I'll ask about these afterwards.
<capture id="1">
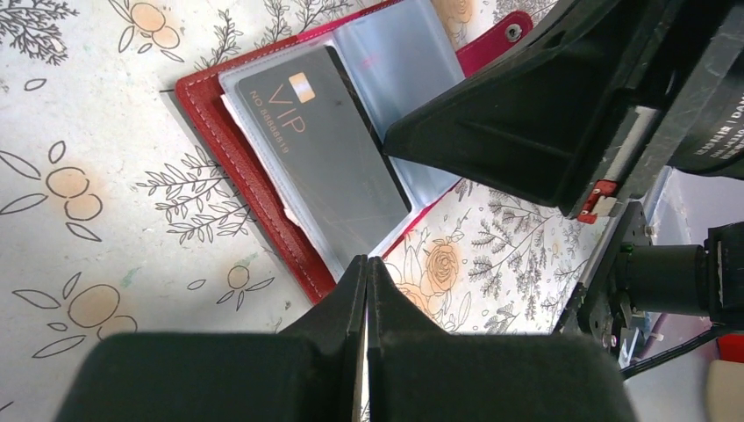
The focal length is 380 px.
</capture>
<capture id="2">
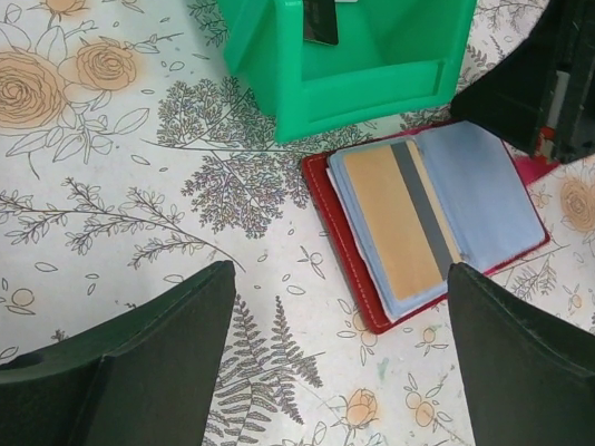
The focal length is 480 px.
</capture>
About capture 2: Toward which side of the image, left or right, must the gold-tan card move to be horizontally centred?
left
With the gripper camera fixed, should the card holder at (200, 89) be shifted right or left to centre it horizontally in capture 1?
right
